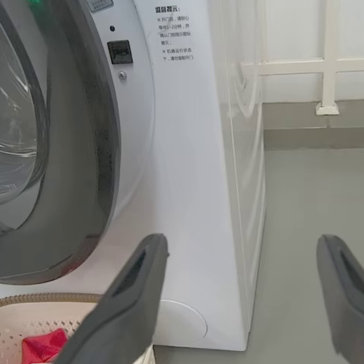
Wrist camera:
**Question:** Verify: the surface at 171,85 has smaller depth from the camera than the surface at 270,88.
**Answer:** Yes.

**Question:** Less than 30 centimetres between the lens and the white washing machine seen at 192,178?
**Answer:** No.

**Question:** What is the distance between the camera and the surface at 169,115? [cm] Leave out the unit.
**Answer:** 40.4

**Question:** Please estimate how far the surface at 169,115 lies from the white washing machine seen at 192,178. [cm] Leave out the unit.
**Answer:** 7.5

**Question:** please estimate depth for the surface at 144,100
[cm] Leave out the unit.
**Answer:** 42.1

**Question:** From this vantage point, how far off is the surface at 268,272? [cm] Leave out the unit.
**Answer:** 75.0

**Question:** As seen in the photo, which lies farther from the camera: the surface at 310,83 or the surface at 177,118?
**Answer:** surface at 310,83

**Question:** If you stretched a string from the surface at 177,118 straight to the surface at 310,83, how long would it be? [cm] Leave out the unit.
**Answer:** 107.4

